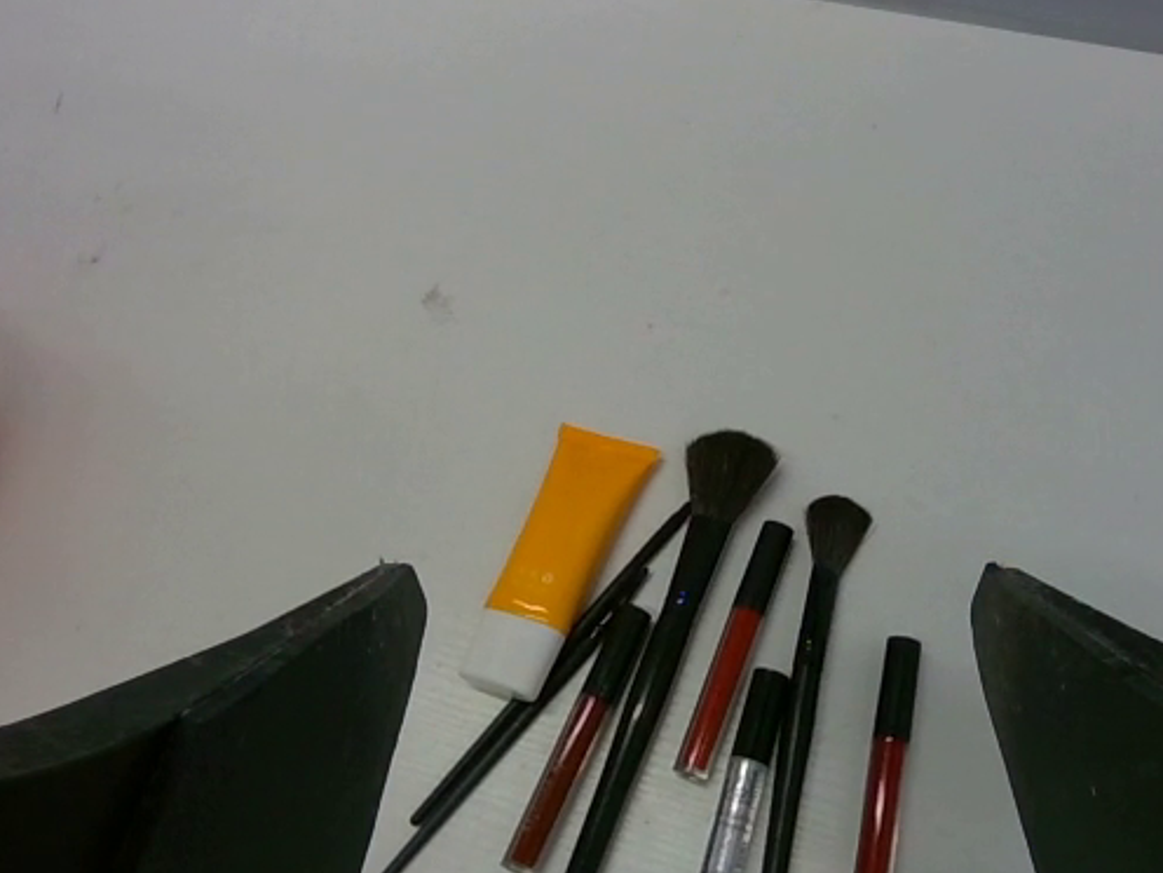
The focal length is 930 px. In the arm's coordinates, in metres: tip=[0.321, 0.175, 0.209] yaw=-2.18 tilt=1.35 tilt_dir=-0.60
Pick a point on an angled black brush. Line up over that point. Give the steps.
Angled black brush: pixel (732, 461)
Going straight down, the gripper lands at: (738, 786)
Gap right in the picture ≈ 0.001 m
Gap up in the picture ≈ 0.126 m
Picture right, in the arm's axes = (cos(yaw), sin(yaw)) = (cos(-2.18), sin(-2.18)) = (-0.572, -0.820)
Picture up, in the arm's axes = (-sin(yaw), cos(yaw)) = (0.820, -0.572)
Move = gap right * picture right + gap up * picture up = 0.001 * (-0.572, -0.820) + 0.126 * (0.820, -0.572) = (0.103, -0.073) m
New position = tip + move = (0.321, 0.175) + (0.103, -0.073) = (0.424, 0.102) m
Distance to move = sqrt(0.103^2 + (-0.073)^2) = 0.126 m
Lined up before the move (within 0.02 m)? 0.126 >= 0.02, so no
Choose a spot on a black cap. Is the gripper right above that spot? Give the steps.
Black cap: pixel (899, 665)
Going straight down, the gripper lands at: (738, 786)
Gap right in the picture ≈ 0.060 m
Gap up in the picture ≈ 0.041 m
Picture right, in the arm's axes = (cos(yaw), sin(yaw)) = (cos(-2.18), sin(-2.18)) = (-0.572, -0.820)
Picture up, in the arm's axes = (-sin(yaw), cos(yaw)) = (0.820, -0.572)
Move = gap right * picture right + gap up * picture up = 0.060 * (-0.572, -0.820) + 0.041 * (0.820, -0.572) = (-0.001, -0.073) m
New position = tip + move = (0.321, 0.175) + (-0.001, -0.073) = (0.320, 0.102) m
Distance to move = sqrt((-0.001)^2 + (-0.073)^2) = 0.073 m
Lined up (within 0.02 m)? 0.073 >= 0.02, so no
